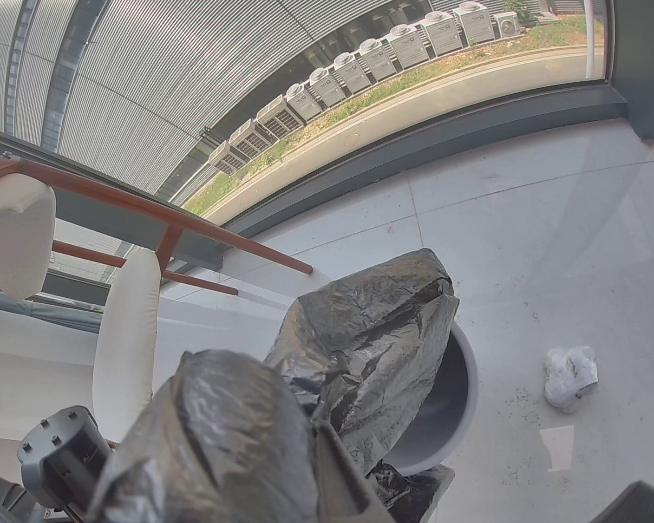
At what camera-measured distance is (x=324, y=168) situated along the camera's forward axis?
0.72 m

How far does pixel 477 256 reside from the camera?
458 mm

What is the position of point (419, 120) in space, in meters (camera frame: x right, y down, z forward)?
(0.239, -0.366, 0.574)

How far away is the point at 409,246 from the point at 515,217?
241 millimetres

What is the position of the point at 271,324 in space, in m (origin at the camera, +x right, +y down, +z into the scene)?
(-0.168, 0.190, 0.706)

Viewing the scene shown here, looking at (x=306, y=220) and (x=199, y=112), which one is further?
(x=306, y=220)

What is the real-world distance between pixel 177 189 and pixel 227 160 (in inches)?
9.58

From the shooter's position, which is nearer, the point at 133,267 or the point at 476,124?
the point at 133,267

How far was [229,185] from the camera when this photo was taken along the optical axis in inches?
31.77

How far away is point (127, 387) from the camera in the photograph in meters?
0.23

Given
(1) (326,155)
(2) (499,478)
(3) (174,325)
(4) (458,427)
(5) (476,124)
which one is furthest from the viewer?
(3) (174,325)

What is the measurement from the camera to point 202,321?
36.83 inches

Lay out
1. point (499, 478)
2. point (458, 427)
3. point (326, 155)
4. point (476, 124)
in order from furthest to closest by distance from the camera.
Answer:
point (326, 155), point (476, 124), point (499, 478), point (458, 427)

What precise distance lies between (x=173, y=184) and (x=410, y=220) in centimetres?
78.2

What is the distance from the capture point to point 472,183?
51.1 centimetres

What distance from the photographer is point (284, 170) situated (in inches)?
28.96

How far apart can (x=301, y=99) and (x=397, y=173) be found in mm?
310

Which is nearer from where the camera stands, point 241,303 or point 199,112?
point 199,112

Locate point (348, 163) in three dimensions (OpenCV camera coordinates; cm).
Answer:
(6.1, -27.8, 67.5)

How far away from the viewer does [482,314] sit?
416mm

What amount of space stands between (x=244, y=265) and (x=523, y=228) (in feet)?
2.79

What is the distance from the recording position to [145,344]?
10.12 inches

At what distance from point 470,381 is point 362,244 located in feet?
1.48
